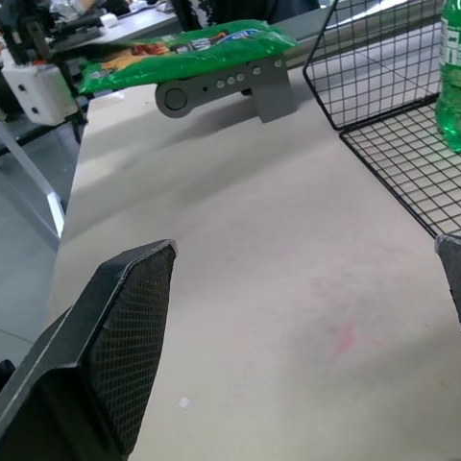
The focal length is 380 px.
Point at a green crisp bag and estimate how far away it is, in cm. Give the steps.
Pixel: (184, 55)
Endpoints: (83, 73), (285, 35)
Size in pixels = √((285 - 83)² + (73 - 35)²) = 206 px
Real size ≈ 19.6 cm
Depth = focal length × real size / size in pixels = 380 × 19.6 / 206 = 36.2 cm
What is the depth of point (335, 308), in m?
0.222
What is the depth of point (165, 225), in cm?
31.9
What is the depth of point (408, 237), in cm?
24.9
